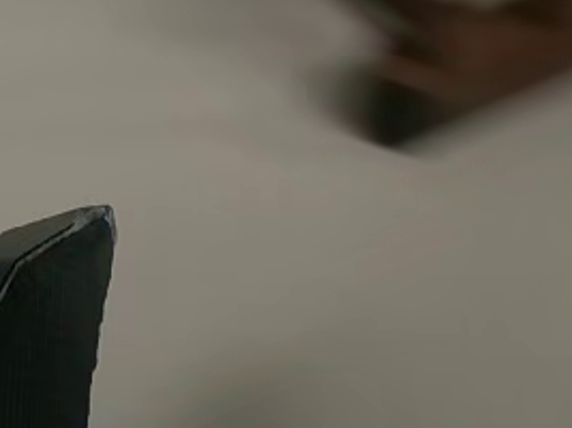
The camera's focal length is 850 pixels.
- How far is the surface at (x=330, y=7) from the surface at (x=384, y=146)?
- About 5.7 cm apart.
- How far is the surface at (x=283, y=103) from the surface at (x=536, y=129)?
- About 6.3 cm apart.
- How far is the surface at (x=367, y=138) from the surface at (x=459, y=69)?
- About 2.7 cm apart.
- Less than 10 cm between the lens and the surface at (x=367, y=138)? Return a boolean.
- False
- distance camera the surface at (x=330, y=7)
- Somewhere near 23.5 cm.
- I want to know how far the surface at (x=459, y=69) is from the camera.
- I'd say 19.4 cm.
